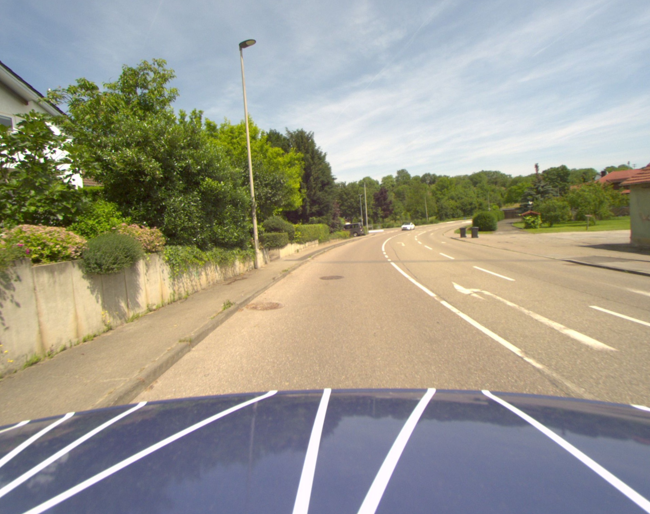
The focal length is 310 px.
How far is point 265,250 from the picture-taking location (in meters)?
13.4

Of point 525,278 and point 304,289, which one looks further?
point 525,278

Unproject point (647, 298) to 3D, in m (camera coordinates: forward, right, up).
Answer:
(7.12, 7.45, -0.93)

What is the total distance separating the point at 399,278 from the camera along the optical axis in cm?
1056

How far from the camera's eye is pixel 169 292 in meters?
6.44

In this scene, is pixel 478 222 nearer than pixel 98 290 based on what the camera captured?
No

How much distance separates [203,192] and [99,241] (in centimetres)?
242

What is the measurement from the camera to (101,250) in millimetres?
4638

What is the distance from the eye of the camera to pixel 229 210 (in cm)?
935

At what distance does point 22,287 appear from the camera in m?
3.49

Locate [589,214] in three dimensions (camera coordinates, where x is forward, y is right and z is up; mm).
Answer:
(37499, 32781, 5360)

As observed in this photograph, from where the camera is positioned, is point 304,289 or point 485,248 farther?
point 485,248

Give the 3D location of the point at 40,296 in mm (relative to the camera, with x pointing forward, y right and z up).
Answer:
(3705, -3350, -459)

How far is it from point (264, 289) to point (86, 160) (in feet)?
15.6

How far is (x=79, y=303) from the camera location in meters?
4.25

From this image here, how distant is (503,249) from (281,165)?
1497 centimetres

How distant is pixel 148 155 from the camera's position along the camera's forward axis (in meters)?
6.19

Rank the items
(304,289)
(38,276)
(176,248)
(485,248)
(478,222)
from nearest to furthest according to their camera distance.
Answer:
(38,276) < (176,248) < (304,289) < (485,248) < (478,222)

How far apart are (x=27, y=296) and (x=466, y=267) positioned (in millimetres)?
13072

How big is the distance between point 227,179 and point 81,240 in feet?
12.4

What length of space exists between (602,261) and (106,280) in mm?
16269

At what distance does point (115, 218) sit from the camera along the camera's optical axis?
610 centimetres

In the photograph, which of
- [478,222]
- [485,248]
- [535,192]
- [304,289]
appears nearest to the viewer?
[304,289]
